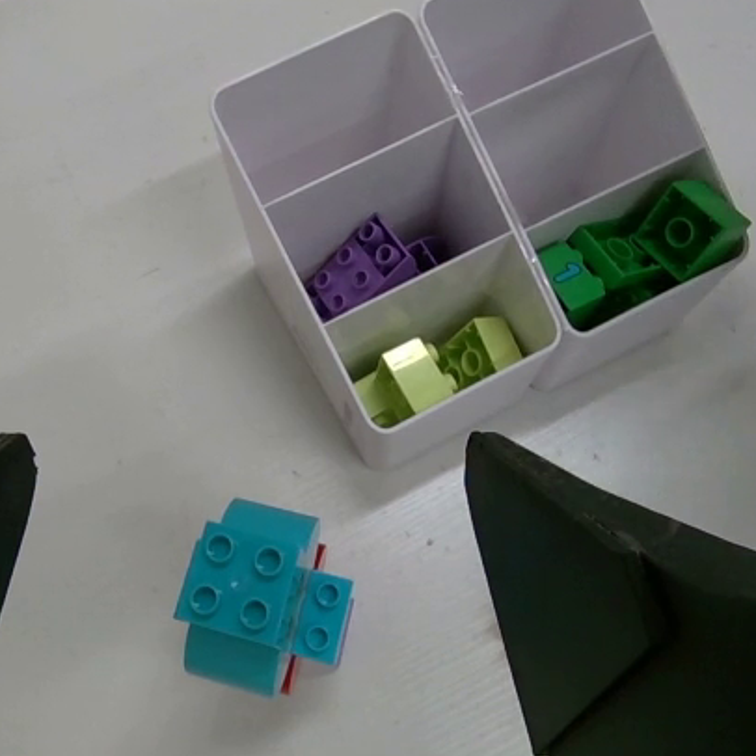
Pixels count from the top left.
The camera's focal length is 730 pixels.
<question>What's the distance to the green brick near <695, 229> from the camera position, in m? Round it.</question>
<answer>0.31 m.</answer>
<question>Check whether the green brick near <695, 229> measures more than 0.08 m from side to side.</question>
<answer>No.</answer>
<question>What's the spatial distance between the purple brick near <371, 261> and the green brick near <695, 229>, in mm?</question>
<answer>139 mm.</answer>
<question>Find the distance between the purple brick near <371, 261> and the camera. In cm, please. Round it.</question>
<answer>34 cm.</answer>
